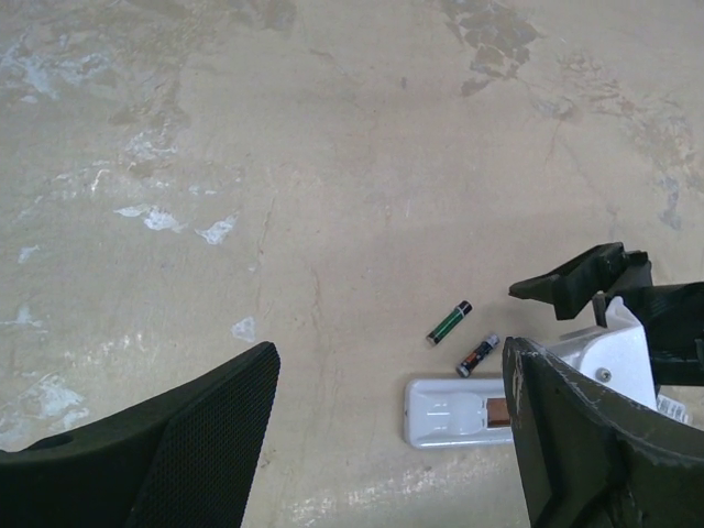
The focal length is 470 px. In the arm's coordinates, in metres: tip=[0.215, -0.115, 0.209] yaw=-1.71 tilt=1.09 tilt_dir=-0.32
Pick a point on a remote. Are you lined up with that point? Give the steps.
Remote: pixel (444, 413)
Where the gripper would land if lowered straight down: (312, 359)
Error right in the picture ~ 0.093 m
Error up in the picture ~ -0.037 m
Picture right, in the arm's axes = (cos(yaw), sin(yaw)) = (cos(-1.71), sin(-1.71)) = (-0.139, -0.990)
Picture up, in the arm's axes = (-sin(yaw), cos(yaw)) = (0.990, -0.139)
Move = error right * picture right + error up * picture up = 0.093 * (-0.139, -0.990) + (-0.037) * (0.990, -0.139) = (-0.050, -0.087) m
Goal = tip + move = (0.215, -0.115) + (-0.050, -0.087) = (0.165, -0.202) m
Distance to move = sqrt((-0.050)**2 + (-0.087)**2) = 0.100 m
Lined up (within 0.02 m)? 0.100 >= 0.02, so no
